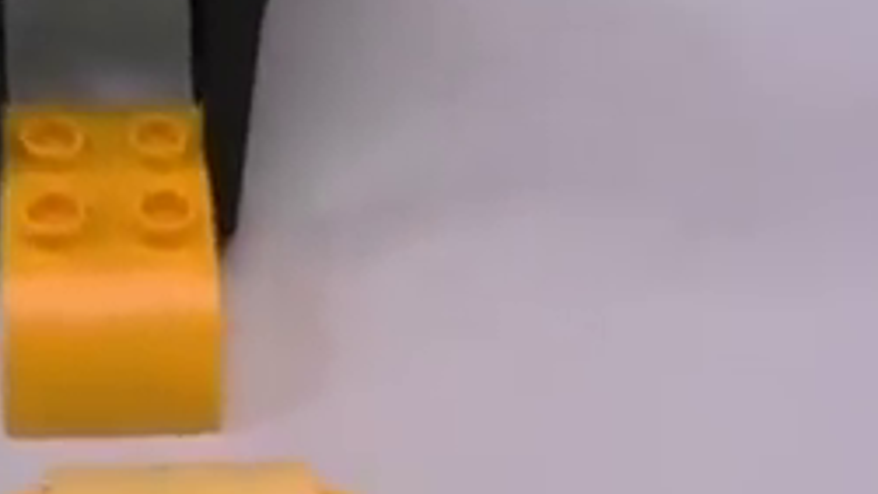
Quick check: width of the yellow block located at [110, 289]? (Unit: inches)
I'd estimate 1.2 in.
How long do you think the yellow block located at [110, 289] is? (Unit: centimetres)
Probably 5.0 cm.
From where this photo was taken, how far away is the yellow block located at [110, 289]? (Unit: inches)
The yellow block located at [110, 289] sits about 7.7 in away.
